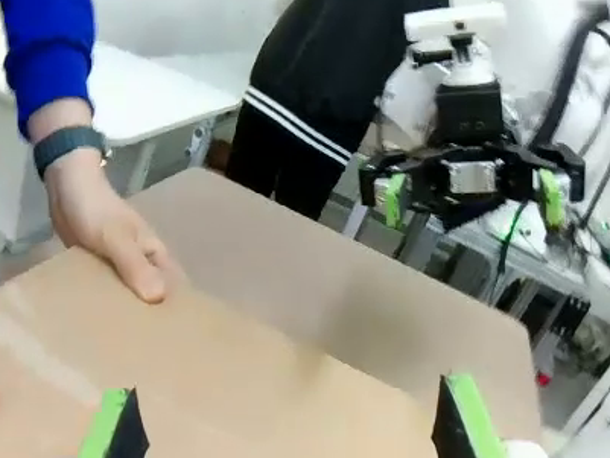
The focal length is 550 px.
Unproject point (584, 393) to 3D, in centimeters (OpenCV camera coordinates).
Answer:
(132.0, 75.6, 228.1)

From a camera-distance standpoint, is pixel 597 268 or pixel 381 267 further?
pixel 597 268

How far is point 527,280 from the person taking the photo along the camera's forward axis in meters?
2.09

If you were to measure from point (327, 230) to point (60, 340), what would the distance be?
1.877ft

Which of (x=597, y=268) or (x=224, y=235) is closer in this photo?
(x=224, y=235)

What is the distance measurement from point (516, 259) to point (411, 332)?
1080 millimetres

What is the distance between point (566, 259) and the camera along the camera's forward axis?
1.74 meters

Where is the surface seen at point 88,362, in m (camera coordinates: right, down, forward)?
(-0.122, 0.077, 0.292)

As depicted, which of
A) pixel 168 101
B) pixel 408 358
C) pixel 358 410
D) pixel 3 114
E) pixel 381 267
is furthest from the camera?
pixel 3 114

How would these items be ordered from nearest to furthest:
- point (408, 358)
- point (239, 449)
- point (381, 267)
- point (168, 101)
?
1. point (239, 449)
2. point (408, 358)
3. point (381, 267)
4. point (168, 101)

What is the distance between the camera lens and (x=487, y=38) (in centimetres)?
40.2

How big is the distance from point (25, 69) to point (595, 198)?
2020mm

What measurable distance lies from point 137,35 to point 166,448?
2085 mm

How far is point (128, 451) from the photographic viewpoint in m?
0.12

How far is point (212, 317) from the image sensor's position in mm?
378

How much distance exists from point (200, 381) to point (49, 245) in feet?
1.02

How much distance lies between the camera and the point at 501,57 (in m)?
0.41

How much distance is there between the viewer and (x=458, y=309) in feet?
2.53

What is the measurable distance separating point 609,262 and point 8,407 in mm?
1833

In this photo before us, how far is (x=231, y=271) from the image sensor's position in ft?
2.08

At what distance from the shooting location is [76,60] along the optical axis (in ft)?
1.44

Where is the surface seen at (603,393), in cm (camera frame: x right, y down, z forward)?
(105.3, 56.6, 168.3)
